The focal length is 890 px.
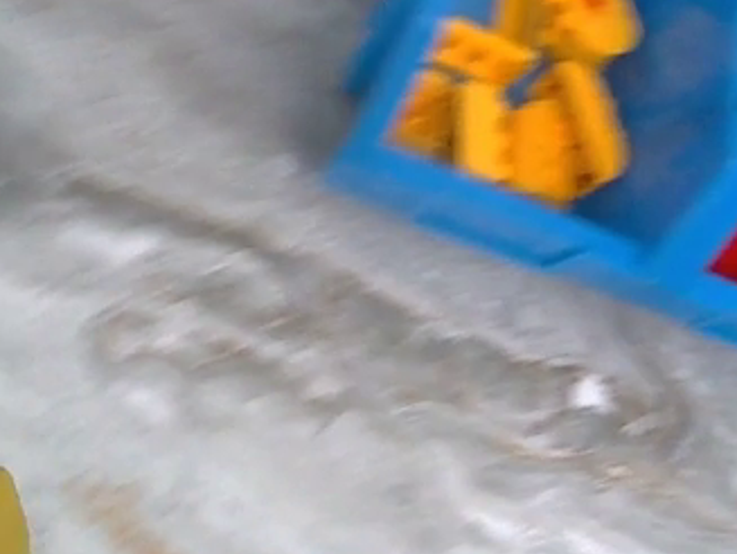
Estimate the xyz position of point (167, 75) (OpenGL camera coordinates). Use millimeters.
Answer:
(-86, 88, -384)

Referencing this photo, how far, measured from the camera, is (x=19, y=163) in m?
0.354

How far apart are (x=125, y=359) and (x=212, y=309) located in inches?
1.51

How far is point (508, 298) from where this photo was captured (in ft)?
1.361

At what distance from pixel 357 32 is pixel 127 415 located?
0.669 feet

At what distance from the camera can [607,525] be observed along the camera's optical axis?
405mm

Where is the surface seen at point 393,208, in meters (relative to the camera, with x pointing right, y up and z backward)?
(0.011, 0.029, -0.372)

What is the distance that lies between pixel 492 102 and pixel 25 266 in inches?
8.14

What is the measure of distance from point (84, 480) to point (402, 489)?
0.405ft

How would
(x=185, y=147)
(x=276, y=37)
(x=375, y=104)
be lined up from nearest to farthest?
(x=375, y=104) < (x=185, y=147) < (x=276, y=37)

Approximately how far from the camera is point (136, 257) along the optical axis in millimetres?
361

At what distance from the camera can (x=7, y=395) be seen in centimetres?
33.4

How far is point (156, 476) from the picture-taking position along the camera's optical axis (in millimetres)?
345

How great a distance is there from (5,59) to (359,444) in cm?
21.2

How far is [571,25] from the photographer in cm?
42.6

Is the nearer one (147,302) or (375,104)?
(375,104)

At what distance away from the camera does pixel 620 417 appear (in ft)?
1.380

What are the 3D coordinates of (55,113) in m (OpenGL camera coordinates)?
(-0.126, 0.067, -0.363)

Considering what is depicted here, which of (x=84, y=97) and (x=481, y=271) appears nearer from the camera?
(x=84, y=97)

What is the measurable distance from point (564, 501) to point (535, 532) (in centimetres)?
2.0

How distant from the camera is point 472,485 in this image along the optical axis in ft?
1.268

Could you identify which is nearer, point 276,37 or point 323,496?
point 323,496

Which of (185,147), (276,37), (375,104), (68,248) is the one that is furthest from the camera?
(276,37)
